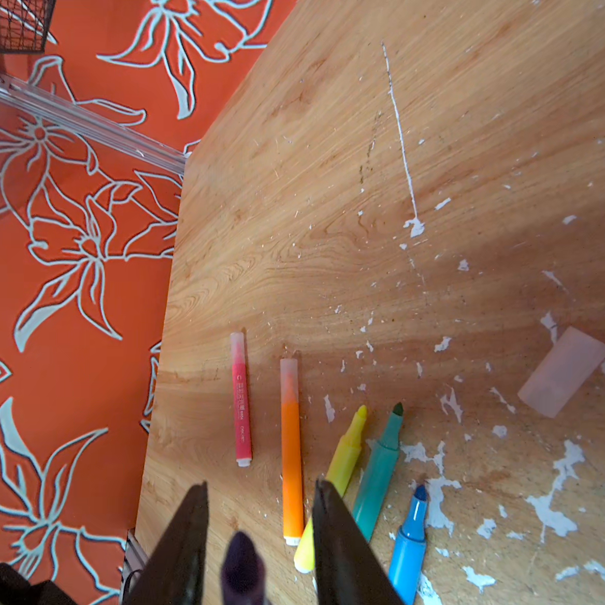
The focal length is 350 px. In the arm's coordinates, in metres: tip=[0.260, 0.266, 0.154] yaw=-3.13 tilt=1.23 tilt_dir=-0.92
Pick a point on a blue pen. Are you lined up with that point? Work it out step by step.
Blue pen: pixel (412, 545)
Where the gripper would land, going straight down: (523, 487)
Error right in the picture ≈ -0.055 m
Error up in the picture ≈ -0.029 m
Picture right, in the arm's axes = (cos(yaw), sin(yaw)) = (cos(-3.13), sin(-3.13)) = (-1.000, -0.012)
Picture up, in the arm's axes = (-sin(yaw), cos(yaw)) = (0.012, -1.000)
Move = error right × picture right + error up × picture up = -0.055 × (-1.000, -0.012) + (-0.029) × (0.012, -1.000) = (0.055, 0.030) m
New position = tip + move = (0.260, 0.266) + (0.055, 0.030) = (0.315, 0.296) m
Distance to move = √(0.055² + 0.030²) = 0.063 m
Lined up (within 0.02 m)? 0.063 ≥ 0.02, so no
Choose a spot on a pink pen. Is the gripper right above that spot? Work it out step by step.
Pink pen: pixel (239, 370)
Where the gripper would land, going straight down: (523, 487)
Error right in the picture ≈ -0.252 m
Error up in the picture ≈ 0.096 m
Picture right, in the arm's axes = (cos(yaw), sin(yaw)) = (cos(-3.13), sin(-3.13)) = (-1.000, -0.012)
Picture up, in the arm's axes = (-sin(yaw), cos(yaw)) = (0.012, -1.000)
Move = error right × picture right + error up × picture up = -0.252 × (-1.000, -0.012) + 0.096 × (0.012, -1.000) = (0.253, -0.093) m
New position = tip + move = (0.260, 0.266) + (0.253, -0.093) = (0.513, 0.173) m
Distance to move = √(0.253² + (-0.093)²) = 0.270 m
Lined up (within 0.02 m)? 0.270 ≥ 0.02, so no
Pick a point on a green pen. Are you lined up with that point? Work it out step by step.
Green pen: pixel (381, 467)
Where the gripper would land, going straight down: (523, 487)
Error right in the picture ≈ -0.070 m
Error up in the picture ≈ 0.007 m
Picture right, in the arm's axes = (cos(yaw), sin(yaw)) = (cos(-3.13), sin(-3.13)) = (-1.000, -0.012)
Picture up, in the arm's axes = (-sin(yaw), cos(yaw)) = (0.012, -1.000)
Move = error right × picture right + error up × picture up = -0.070 × (-1.000, -0.012) + 0.007 × (0.012, -1.000) = (0.070, -0.006) m
New position = tip + move = (0.260, 0.266) + (0.070, -0.006) = (0.330, 0.260) m
Distance to move = √(0.070² + (-0.006)²) = 0.070 m
Lined up (within 0.02 m)? 0.070 ≥ 0.02, so no
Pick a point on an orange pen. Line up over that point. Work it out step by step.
Orange pen: pixel (288, 365)
Where the gripper would land, going straight down: (523, 487)
Error right in the picture ≈ -0.160 m
Error up in the picture ≈ 0.082 m
Picture right, in the arm's axes = (cos(yaw), sin(yaw)) = (cos(-3.13), sin(-3.13)) = (-1.000, -0.012)
Picture up, in the arm's axes = (-sin(yaw), cos(yaw)) = (0.012, -1.000)
Move = error right × picture right + error up × picture up = -0.160 × (-1.000, -0.012) + 0.082 × (0.012, -1.000) = (0.161, -0.080) m
New position = tip + move = (0.260, 0.266) + (0.161, -0.080) = (0.421, 0.186) m
Distance to move = √(0.161² + (-0.080)²) = 0.180 m
Lined up before the move (within 0.02 m)? 0.180 ≥ 0.02, so no
